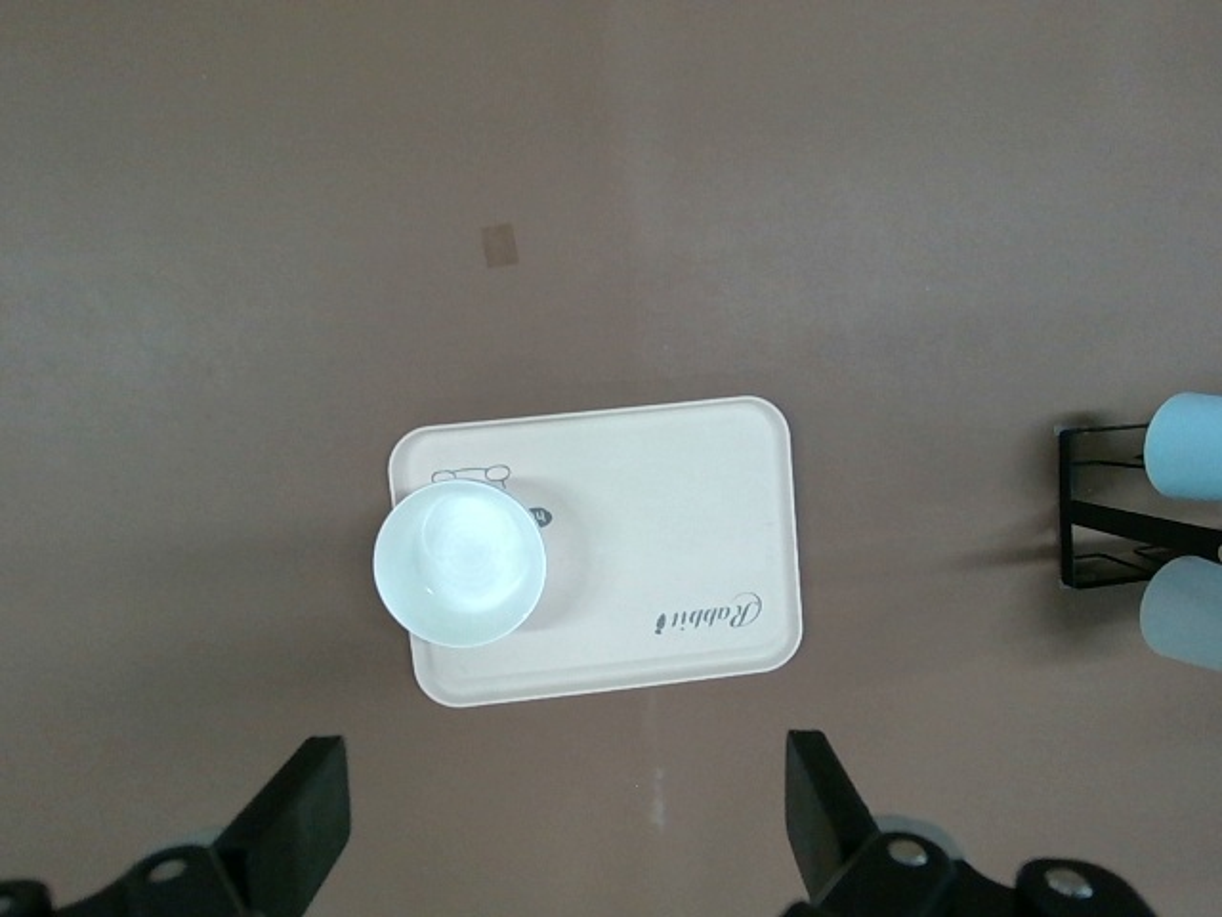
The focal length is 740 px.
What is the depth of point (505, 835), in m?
0.599
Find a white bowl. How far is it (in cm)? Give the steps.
Location: (461, 562)
Endpoints: (375, 563), (545, 563)
Apparent size = 545 − 375 = 170 px
True size ≈ 11.9 cm
Distance from the camera = focal length × true size / apparent size = 740 × 11.9 / 170 = 51.8 cm
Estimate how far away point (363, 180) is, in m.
0.539
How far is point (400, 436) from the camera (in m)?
0.561
